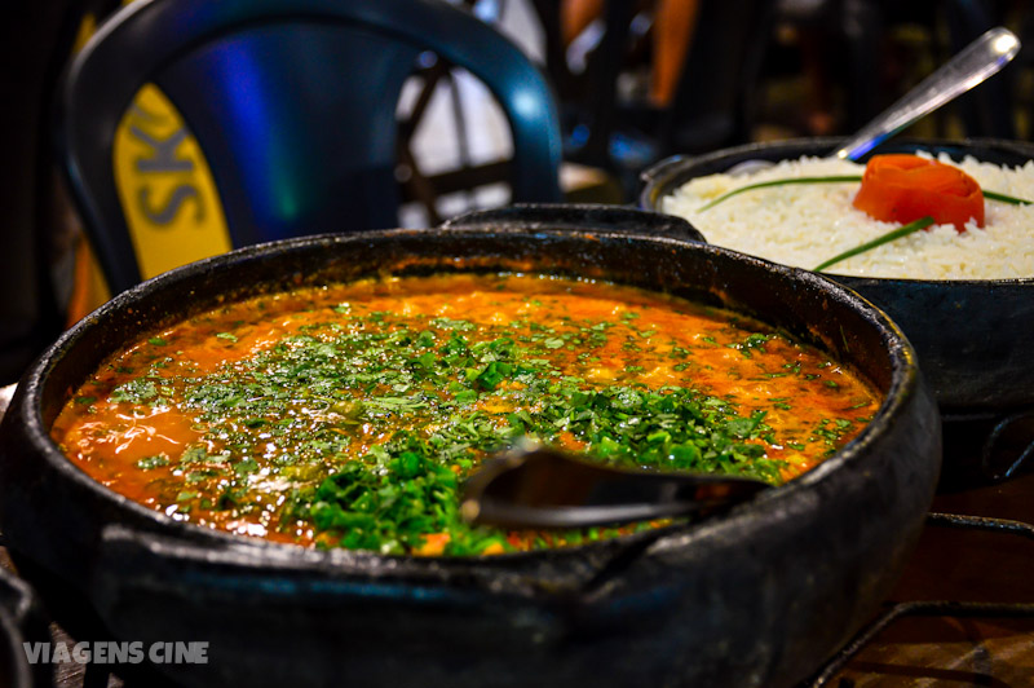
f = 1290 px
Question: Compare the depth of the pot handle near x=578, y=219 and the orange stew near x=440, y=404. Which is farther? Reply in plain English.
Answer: Of the pot handle near x=578, y=219 and the orange stew near x=440, y=404, the one with the larger depth is the pot handle.

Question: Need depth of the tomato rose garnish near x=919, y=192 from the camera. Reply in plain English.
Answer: The tomato rose garnish near x=919, y=192 lies at roughly 22.3 in from the camera.

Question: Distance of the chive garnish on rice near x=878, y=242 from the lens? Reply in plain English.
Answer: The distance between the lens and the chive garnish on rice near x=878, y=242 is 21.4 in.

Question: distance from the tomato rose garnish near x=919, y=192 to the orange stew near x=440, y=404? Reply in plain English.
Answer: As the crow flies, the tomato rose garnish near x=919, y=192 to the orange stew near x=440, y=404 is 10.4 in.

